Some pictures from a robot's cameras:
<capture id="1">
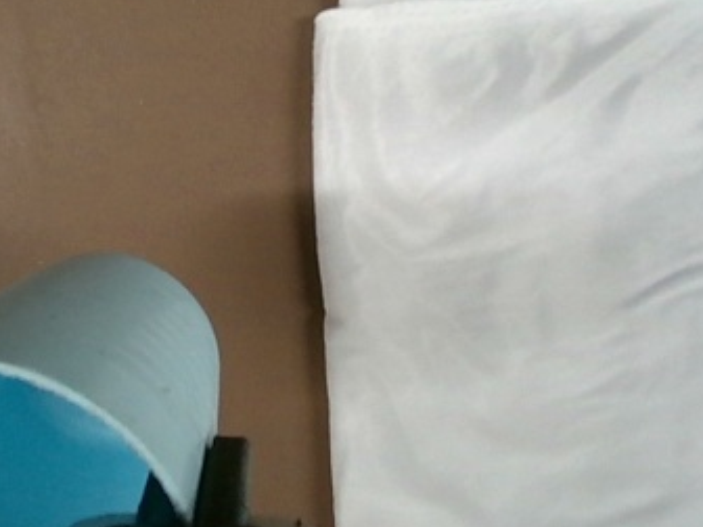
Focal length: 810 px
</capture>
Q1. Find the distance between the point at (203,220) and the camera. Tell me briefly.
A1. Maybe 31.5 cm.

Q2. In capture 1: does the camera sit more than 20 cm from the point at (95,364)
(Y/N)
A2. N

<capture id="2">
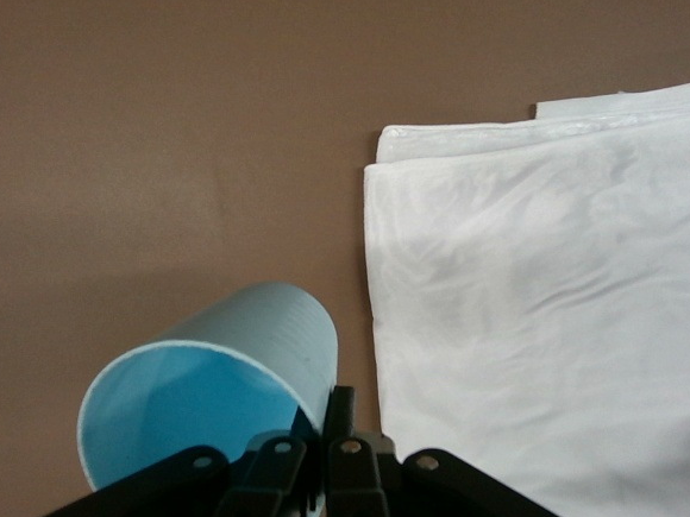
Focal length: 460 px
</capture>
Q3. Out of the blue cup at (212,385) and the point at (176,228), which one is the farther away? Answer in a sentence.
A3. I'd go with the point at (176,228).

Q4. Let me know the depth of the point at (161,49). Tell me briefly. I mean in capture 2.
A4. About 33.3 cm.

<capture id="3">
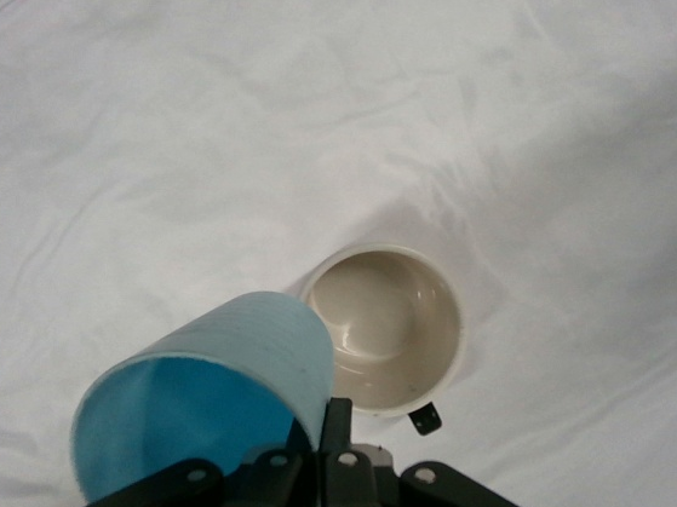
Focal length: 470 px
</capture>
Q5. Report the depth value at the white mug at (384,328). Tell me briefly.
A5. 32.7 cm, roughly.

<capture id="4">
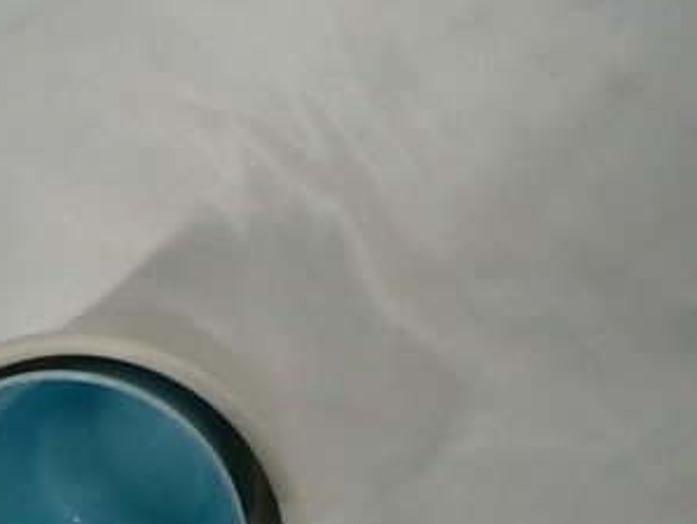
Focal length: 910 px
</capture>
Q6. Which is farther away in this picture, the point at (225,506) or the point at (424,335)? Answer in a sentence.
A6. That's the point at (424,335).

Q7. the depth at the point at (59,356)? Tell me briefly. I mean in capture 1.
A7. Maybe 12.3 cm.

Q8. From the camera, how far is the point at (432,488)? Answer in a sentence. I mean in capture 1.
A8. The camera is 34.2 cm from the point at (432,488).

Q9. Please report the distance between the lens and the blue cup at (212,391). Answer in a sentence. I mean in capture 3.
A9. Its depth is about 19.2 cm.

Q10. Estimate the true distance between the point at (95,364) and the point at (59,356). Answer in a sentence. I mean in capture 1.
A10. I'd say 0.6 cm.

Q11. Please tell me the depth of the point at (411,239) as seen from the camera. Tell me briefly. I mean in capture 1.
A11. Around 31.8 cm.

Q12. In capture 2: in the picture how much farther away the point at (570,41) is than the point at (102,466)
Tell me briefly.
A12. Around 18.7 cm deeper.

